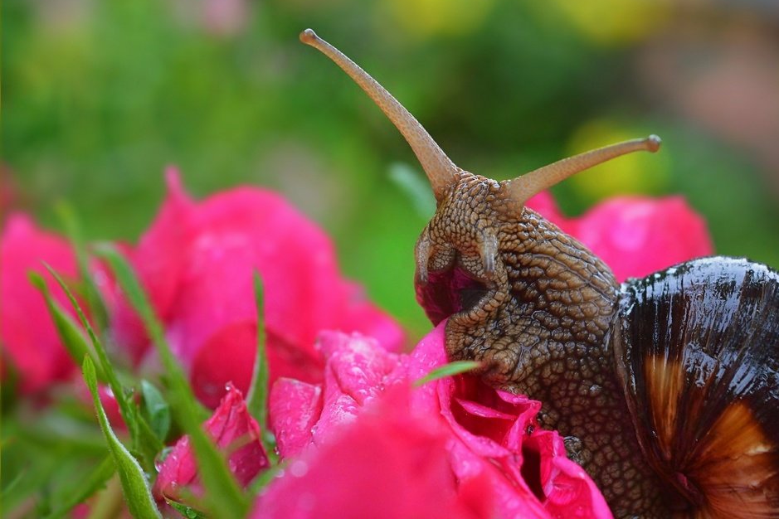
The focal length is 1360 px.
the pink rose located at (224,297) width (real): 0.031 meters
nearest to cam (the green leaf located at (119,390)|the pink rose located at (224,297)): the green leaf
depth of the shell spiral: 0.126 meters
